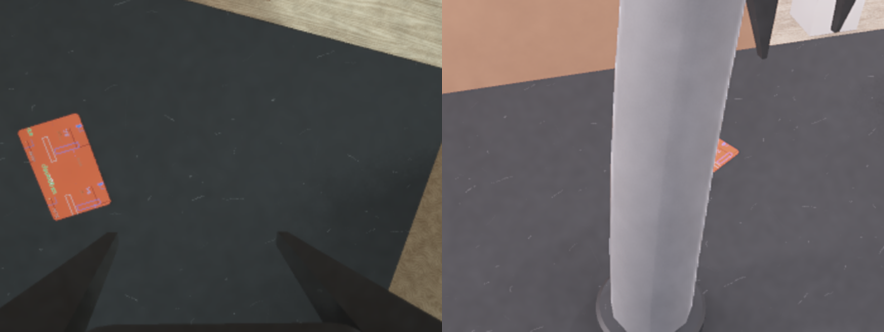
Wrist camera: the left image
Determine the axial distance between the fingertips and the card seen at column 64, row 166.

10.3 centimeters ahead.

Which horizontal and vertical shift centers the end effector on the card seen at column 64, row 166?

11.2 centimeters to the left and 1.9 centimeters up to line up with the card seen at column 64, row 166.

